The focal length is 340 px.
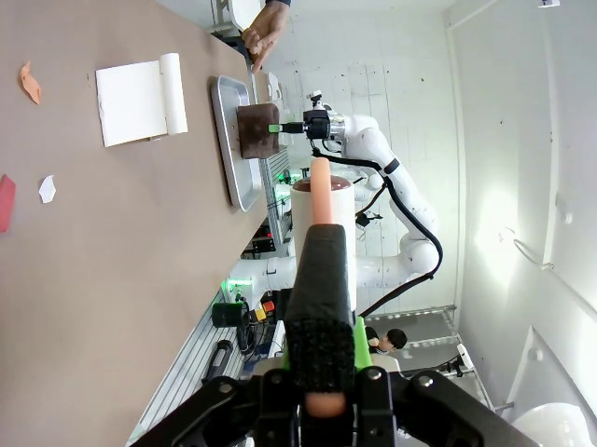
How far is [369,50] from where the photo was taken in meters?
3.363

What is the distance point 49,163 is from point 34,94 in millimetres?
75

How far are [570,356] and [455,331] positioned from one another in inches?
87.85

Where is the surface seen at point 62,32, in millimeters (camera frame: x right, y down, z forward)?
(-269, -225, 271)

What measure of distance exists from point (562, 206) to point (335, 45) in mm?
2842

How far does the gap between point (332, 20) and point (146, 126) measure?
3.694 meters

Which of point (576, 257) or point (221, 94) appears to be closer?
point (221, 94)

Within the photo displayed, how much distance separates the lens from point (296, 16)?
10.867ft

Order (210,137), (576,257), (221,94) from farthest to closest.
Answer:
(576,257)
(221,94)
(210,137)

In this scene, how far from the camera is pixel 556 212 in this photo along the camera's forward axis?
1.875 meters

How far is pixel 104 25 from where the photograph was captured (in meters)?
0.350

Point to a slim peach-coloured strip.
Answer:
[320, 192]

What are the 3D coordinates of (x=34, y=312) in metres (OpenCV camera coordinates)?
(-0.245, 0.078, 0.239)

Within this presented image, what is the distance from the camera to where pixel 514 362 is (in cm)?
247.0

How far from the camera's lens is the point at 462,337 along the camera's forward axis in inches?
154.53

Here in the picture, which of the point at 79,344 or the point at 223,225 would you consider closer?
the point at 79,344

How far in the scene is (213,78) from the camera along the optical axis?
2.558 ft

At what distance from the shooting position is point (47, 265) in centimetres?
26.5
